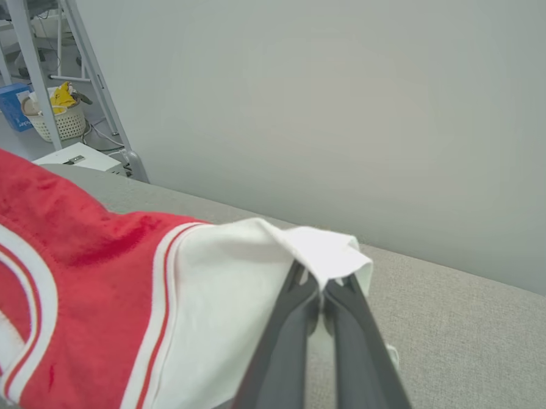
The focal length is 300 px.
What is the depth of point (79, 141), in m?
1.46
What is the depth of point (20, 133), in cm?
152.8
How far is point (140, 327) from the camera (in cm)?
14.0
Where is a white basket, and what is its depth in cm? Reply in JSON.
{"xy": [71, 120], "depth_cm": 139.1}
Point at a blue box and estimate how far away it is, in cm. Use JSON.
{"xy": [11, 93], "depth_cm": 131.9}
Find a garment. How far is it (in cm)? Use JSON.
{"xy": [106, 305], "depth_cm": 15.3}
